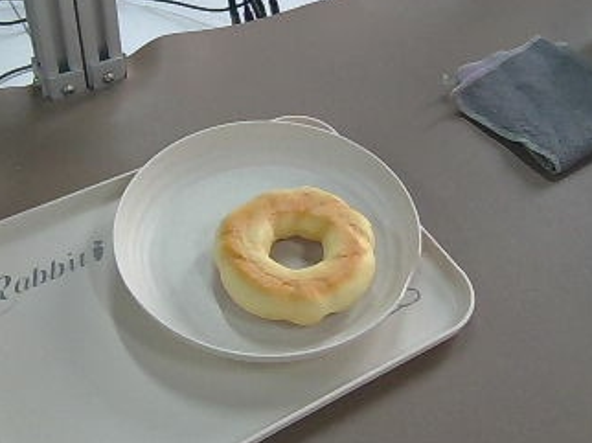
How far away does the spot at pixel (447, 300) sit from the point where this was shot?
Roughly 0.557 m from the viewpoint.
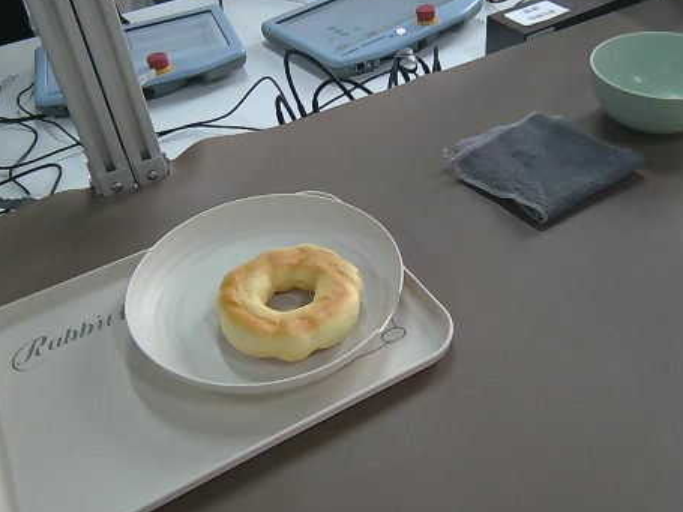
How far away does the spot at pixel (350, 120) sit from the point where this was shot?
Roughly 0.718 m from the viewpoint.
